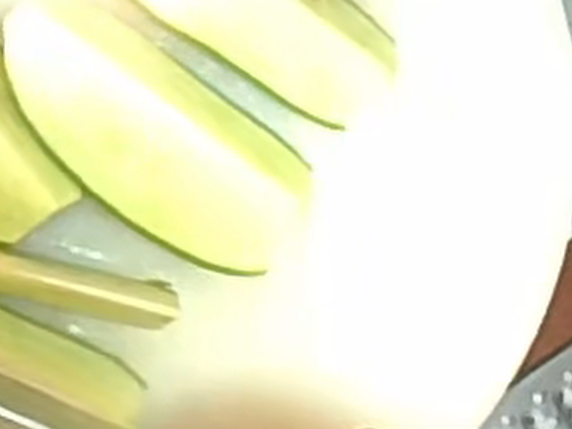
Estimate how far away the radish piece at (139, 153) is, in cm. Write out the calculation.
Opposite edges: (3, 24), (292, 243)
Real span ~ 15.2 cm
Apparent span = sqrt((292 - 3)**2 + (243 - 24)**2) = 363 px
Focal length ~ 1210 px
Depth = focal length * real span / apparent span = 1210 * 15.2 / 363 = 50.7 cm
